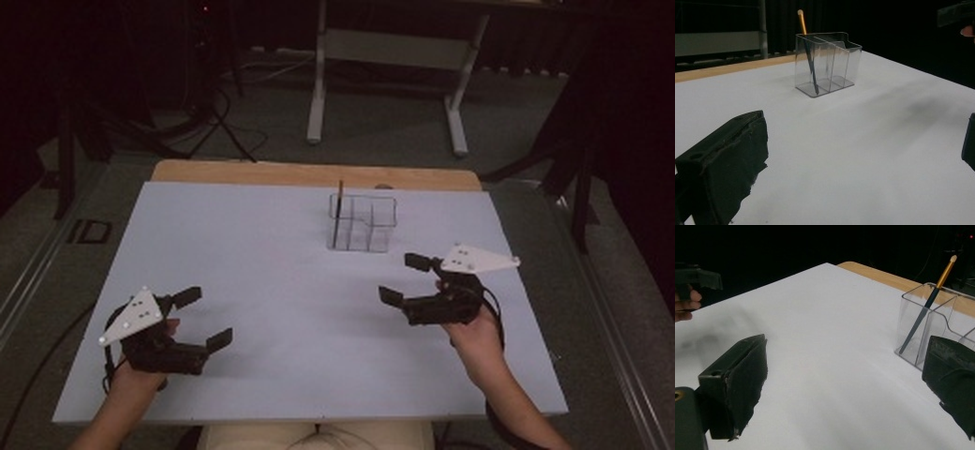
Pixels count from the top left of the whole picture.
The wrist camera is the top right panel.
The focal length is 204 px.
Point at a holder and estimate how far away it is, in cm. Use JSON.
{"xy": [829, 63], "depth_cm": 36.9}
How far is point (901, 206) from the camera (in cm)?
21.1
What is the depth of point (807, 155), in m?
0.254
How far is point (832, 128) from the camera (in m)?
0.309
